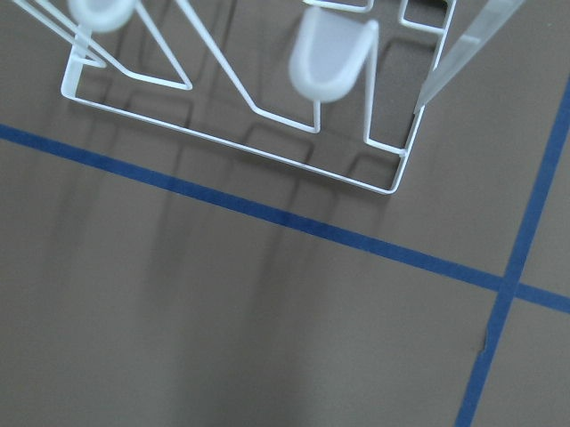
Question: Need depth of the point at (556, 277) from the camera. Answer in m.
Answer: The point at (556, 277) has a depth from the camera of 0.259 m.

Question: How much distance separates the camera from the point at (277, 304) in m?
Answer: The point at (277, 304) appears at a camera distance of 0.274 m.

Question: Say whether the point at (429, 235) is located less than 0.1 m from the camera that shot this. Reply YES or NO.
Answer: NO.

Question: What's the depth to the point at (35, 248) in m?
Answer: The camera sees the point at (35, 248) at a depth of 0.287 m.

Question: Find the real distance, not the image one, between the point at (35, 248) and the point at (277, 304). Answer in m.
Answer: The actual distance between the point at (35, 248) and the point at (277, 304) is close to 0.174 m.

